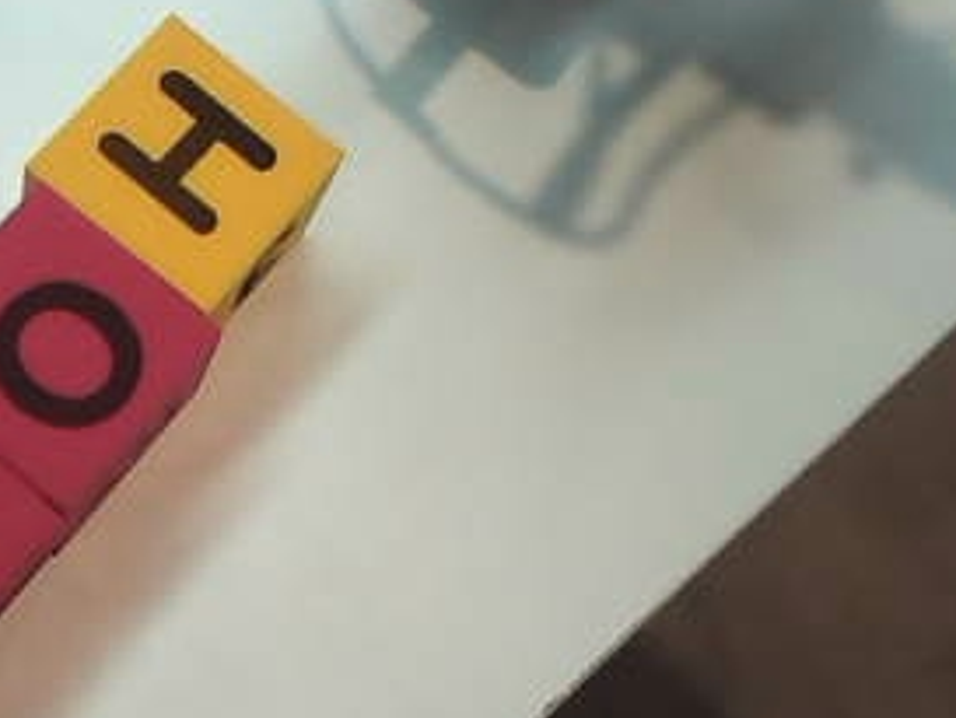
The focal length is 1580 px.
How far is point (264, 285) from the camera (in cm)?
38.9
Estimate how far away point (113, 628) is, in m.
0.356
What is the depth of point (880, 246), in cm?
42.0
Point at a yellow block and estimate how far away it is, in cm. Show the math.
Pixel: (201, 173)
Edges: (99, 92), (288, 243)
Apparent size = √((288 - 99)² + (243 - 92)²) = 242 px
Actual size ≈ 5.2 cm
Distance = focal length × actual size / apparent size = 1580 × 5.2 / 242 = 34.0 cm
